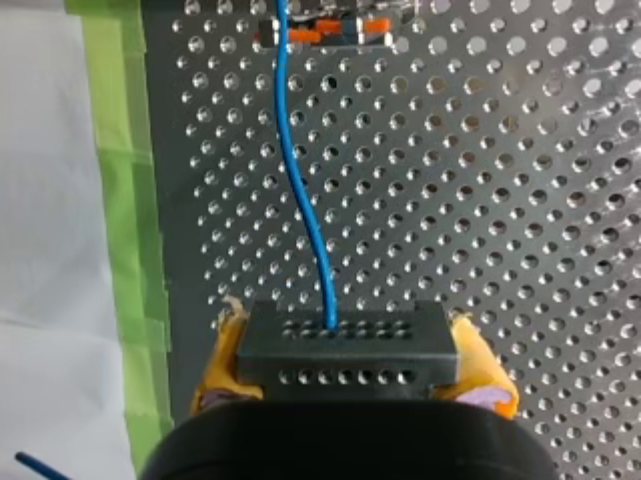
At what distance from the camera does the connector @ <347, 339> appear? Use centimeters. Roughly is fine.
11 centimeters.
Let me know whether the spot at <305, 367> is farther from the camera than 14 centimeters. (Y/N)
N.
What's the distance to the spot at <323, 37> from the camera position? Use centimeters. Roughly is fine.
18 centimeters.
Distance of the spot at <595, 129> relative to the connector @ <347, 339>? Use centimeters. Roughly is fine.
26 centimeters.
